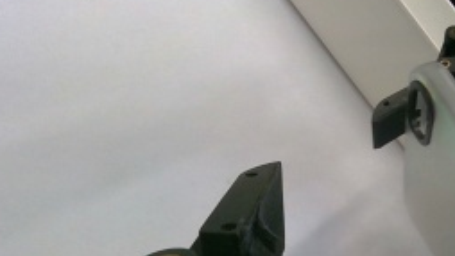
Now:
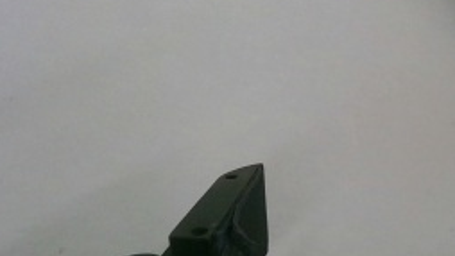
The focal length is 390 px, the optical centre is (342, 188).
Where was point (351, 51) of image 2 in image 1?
[297, 246]
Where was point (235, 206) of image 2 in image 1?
on the gripper
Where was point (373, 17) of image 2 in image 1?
[323, 204]
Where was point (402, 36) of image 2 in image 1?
[346, 224]
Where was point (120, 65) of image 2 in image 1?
out of view
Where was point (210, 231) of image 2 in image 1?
on the gripper
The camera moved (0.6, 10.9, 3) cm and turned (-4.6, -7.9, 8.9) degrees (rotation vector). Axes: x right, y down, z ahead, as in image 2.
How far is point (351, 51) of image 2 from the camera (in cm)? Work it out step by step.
Same point in image 1: (297, 246)
Lens distortion: small
Without the rotation = (297, 246) rotated by (4.6, 7.9, -8.9) degrees = (358, 216)
Parallax in y = 216 - 51 = 165 px
Pixels from centre = 216 - 188 = 28 px
Depth = (focal length × move down - pixels from centre × move ahead) / parallax = (390 × 10.9 - 28 × 3) / 165 = (4251 - 84) / 165 = 4167 / 165 = 25.3 cm
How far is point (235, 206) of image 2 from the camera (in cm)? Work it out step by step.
Same point in image 1: it moves with the camera, so can't triangulate
Estimated depth ≈ 8.3 cm
